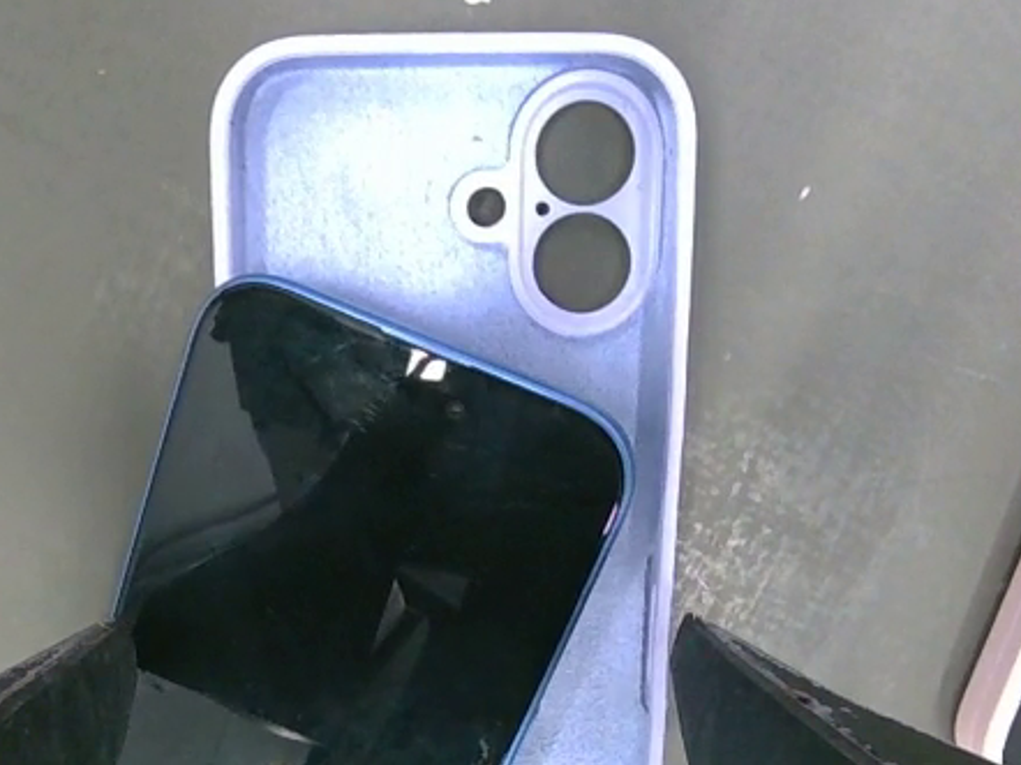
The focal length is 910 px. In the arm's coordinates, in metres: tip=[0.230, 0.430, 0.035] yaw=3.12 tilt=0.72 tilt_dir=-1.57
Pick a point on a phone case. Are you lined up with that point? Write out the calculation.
Phone case: at (352, 142)
Spot straight below the gripper: (404, 641)
Error right in the picture ≈ -0.010 m
Error up in the picture ≈ 0.081 m
Picture right, in the arm's axes = (cos(yaw), sin(yaw)) = (cos(3.12), sin(3.12)) = (-1.000, 0.022)
Picture up, in the arm's axes = (-sin(yaw), cos(yaw)) = (-0.022, -1.000)
Move = error right × picture right + error up × picture up = -0.010 × (-1.000, 0.022) + 0.081 × (-0.022, -1.000) = (0.008, -0.081) m
Target = tip + move = (0.230, 0.430) + (0.008, -0.081) = (0.238, 0.349) m
Distance to move = √(0.008² + (-0.081)²) = 0.081 m
Lined up (within 0.02 m)? 0.081 ≥ 0.02, so no
